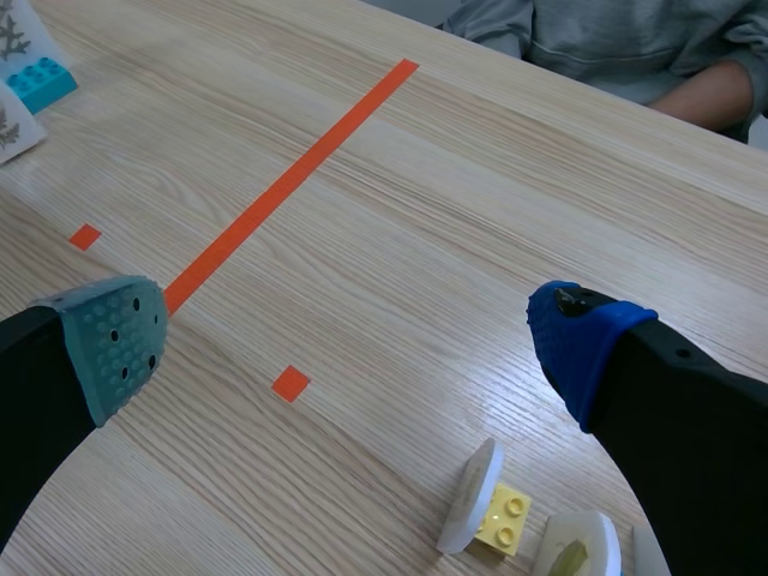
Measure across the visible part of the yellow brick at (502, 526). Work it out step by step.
True size ≈ 3.3 cm
Opposite edges: (493, 550), (517, 491)
Size in the image = √((517 − 493)² + (550 − 491)²) = 64 px
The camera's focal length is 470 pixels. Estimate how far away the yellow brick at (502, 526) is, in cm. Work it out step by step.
Distance from the camera = focal length × true size / size in the image = 470 × 3.3 / 64 = 24.2 cm
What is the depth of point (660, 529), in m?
0.08
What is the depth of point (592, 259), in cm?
35.9
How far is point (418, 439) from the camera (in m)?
0.30
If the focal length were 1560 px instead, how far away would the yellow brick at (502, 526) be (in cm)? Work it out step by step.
Distance from the camera = focal length × true size / size in the image = 1560 × 3.3 / 64 = 80.4 cm
